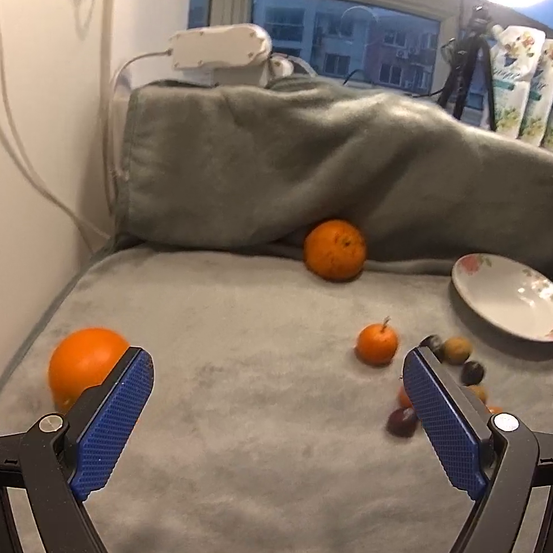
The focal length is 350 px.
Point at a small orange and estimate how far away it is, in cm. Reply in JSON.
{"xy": [85, 358], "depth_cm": 20.3}
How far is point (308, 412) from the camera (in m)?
0.244
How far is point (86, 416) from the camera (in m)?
0.072
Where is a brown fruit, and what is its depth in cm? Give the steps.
Pixel: (334, 248)
Endpoints: (303, 250), (366, 250)
Size in pixels = 366 - 303 = 63 px
Physical size ≈ 7.2 cm
Depth = focal length × physical size / size in pixels = 350 × 7.2 / 63 = 40.0 cm
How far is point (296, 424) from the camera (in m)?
0.235
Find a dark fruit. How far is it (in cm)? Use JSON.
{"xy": [472, 370], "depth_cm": 26.6}
